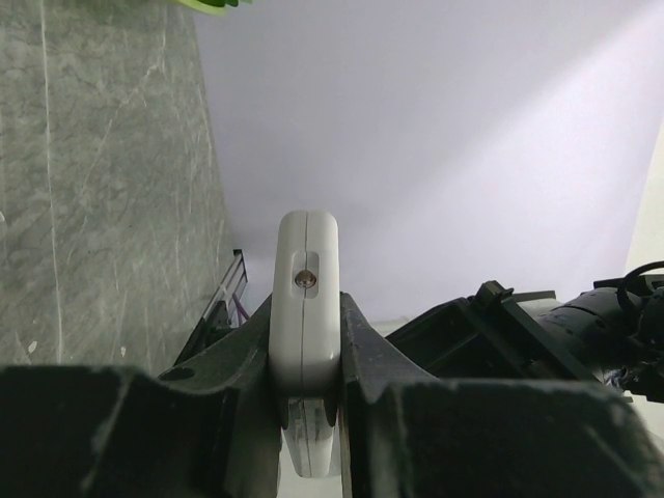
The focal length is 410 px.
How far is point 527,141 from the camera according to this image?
784mm

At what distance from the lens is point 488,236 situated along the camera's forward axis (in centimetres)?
85.5

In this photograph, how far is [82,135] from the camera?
0.321 m

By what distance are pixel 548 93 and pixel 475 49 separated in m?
0.168

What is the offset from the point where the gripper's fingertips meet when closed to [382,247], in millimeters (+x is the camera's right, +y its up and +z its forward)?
(113, 26, 694)

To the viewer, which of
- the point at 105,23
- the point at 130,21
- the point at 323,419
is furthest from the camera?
the point at 130,21

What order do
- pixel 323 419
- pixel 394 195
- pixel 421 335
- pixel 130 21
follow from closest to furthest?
pixel 323 419 < pixel 421 335 < pixel 130 21 < pixel 394 195

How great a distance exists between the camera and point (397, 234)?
0.836 meters

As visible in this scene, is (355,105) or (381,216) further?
(381,216)

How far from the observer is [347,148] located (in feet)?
2.489

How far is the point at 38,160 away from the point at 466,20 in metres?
0.690

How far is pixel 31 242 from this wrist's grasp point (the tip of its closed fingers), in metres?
0.216

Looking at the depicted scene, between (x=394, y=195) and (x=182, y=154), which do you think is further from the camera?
(x=394, y=195)

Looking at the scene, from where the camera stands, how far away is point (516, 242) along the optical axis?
868mm

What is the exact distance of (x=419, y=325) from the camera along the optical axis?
21.8 cm

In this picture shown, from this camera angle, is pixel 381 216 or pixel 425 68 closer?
pixel 425 68

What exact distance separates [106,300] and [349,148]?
531mm

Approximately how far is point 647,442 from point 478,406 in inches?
0.53

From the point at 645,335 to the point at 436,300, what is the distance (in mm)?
690

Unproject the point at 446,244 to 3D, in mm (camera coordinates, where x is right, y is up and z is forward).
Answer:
(244, 15, 854)

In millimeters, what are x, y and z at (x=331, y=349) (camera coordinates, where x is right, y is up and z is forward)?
(0, -22, 91)

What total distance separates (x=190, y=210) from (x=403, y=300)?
51.7 centimetres

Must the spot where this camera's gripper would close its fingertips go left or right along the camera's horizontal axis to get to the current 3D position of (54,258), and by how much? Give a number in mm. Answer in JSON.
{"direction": "left", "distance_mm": 185}

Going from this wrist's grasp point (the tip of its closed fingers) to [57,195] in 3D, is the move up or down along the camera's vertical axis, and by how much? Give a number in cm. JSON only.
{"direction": "up", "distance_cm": 5.8}

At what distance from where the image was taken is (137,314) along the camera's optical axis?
38.5 centimetres

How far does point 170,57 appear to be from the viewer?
52.6 centimetres

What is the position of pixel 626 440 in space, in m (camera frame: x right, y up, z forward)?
(0.023, -0.015, 0.032)
